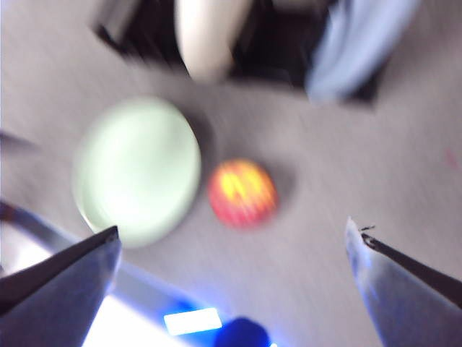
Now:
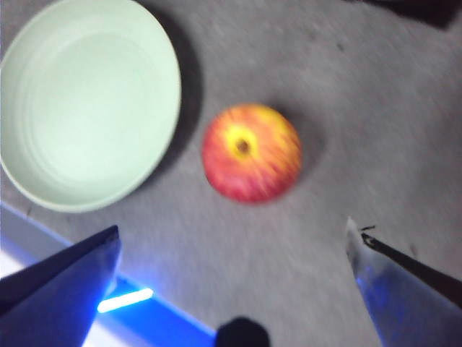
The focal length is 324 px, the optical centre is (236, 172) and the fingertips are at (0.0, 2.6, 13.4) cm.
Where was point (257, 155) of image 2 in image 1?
[249, 194]
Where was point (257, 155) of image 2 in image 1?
[249, 194]
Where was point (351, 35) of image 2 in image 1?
[312, 121]
